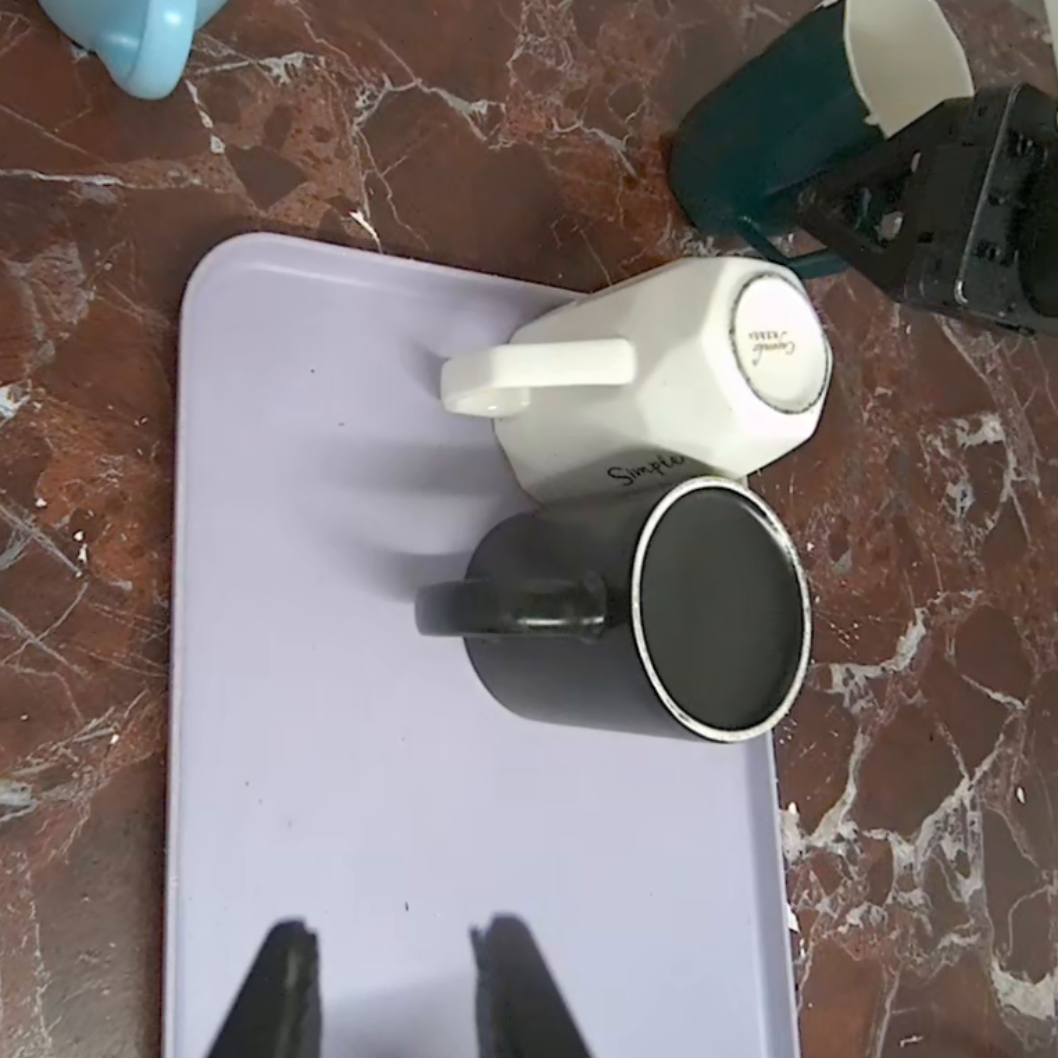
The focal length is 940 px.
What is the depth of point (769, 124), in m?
0.414
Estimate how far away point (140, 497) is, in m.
0.318
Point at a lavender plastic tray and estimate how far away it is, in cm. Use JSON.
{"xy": [381, 811], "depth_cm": 33.7}
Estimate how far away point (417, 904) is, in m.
0.337
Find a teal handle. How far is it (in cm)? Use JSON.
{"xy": [149, 71], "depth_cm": 26.3}
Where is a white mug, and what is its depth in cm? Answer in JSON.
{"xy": [658, 383], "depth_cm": 31.3}
